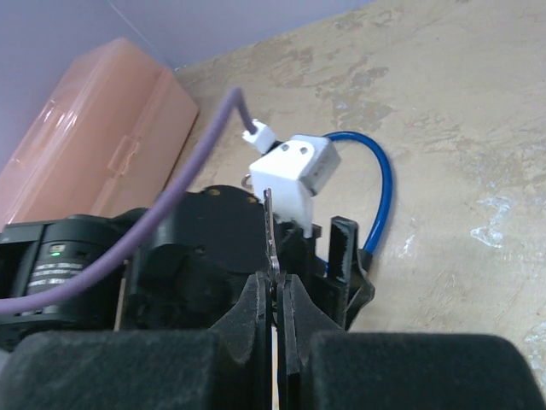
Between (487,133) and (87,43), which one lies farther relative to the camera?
(87,43)

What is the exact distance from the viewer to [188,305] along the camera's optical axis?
0.702 ft

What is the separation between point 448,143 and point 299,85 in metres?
0.311

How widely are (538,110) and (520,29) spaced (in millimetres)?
138

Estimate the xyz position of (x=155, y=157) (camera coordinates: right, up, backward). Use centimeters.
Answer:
(-22.6, 9.1, -72.1)

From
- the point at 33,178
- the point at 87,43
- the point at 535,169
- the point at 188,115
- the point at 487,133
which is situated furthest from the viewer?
the point at 87,43

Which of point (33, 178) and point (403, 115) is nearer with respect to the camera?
point (403, 115)

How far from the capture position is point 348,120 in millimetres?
565

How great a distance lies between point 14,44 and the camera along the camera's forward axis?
72.8cm

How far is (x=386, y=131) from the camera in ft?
1.685

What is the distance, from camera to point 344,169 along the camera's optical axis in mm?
525

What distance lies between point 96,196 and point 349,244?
1.652 ft

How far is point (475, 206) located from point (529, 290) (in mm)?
103

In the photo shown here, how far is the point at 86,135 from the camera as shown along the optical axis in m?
0.622

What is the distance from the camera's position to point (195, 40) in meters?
0.905

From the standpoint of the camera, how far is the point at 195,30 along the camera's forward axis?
0.875 m

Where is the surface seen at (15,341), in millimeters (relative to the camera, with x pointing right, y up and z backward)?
(-145, -77, -208)
